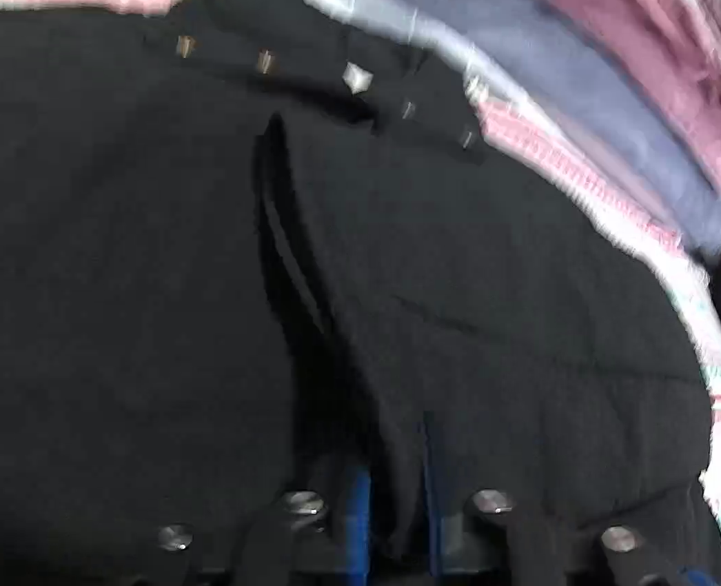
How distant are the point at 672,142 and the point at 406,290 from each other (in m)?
0.59

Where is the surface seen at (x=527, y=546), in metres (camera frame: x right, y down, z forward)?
(0.030, 0.046, 0.062)

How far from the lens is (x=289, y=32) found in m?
0.24

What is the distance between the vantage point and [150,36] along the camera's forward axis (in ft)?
0.60

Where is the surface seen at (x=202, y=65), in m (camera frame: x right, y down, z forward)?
(-0.087, -0.122, 0.192)

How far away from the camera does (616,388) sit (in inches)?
8.79

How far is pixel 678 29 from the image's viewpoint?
13.56 inches

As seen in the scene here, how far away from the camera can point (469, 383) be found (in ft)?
0.57

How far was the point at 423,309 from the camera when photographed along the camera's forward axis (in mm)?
183

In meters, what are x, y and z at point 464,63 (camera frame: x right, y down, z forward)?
(0.109, -0.257, 0.408)

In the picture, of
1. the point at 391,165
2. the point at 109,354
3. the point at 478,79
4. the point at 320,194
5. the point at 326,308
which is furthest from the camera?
the point at 478,79

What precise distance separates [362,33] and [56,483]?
0.38 metres

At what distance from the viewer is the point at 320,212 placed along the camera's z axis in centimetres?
16.8

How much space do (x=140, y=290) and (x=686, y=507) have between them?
0.35 meters

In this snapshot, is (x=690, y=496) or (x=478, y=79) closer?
(x=690, y=496)

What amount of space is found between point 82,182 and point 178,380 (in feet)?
0.29

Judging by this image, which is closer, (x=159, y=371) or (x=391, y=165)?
(x=159, y=371)

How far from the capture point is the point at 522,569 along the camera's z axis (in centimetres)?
5.6

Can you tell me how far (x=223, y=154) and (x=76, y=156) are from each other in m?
0.07

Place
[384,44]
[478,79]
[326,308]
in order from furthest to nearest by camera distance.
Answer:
1. [478,79]
2. [384,44]
3. [326,308]

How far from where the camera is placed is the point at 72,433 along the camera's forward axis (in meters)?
0.09

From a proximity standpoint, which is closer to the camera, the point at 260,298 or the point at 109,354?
the point at 109,354

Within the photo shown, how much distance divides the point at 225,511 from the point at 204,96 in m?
0.18
